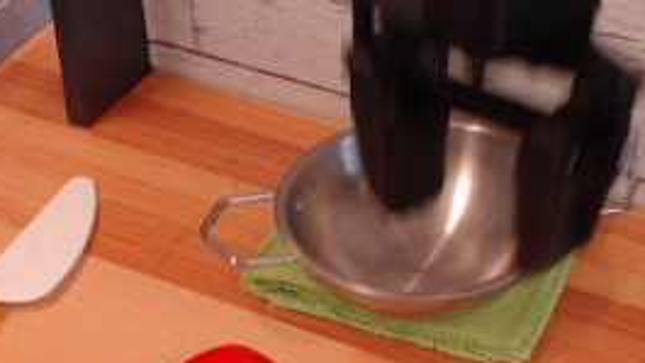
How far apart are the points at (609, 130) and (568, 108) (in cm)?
1.2
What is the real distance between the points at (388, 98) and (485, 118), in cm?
3.1
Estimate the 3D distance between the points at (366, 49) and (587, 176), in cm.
7.6
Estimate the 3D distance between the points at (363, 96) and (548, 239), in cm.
7.1
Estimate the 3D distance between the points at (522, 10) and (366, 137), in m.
0.070
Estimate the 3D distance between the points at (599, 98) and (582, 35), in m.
0.019
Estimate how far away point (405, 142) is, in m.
0.442
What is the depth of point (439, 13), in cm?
39.8
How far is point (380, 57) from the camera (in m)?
0.423
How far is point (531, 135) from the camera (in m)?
0.392
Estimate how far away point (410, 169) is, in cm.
44.9
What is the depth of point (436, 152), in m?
0.456
